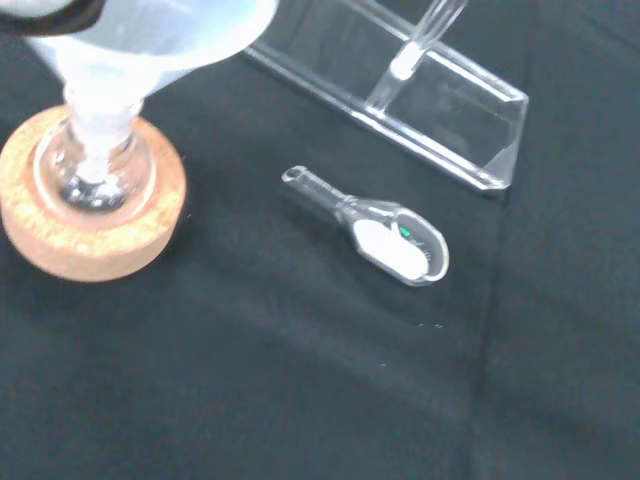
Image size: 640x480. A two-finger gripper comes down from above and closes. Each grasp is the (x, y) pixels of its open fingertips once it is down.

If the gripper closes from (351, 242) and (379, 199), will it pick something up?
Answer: Yes

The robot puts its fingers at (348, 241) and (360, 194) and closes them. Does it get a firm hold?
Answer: Yes

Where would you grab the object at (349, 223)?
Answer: [[365, 273], [407, 198]]

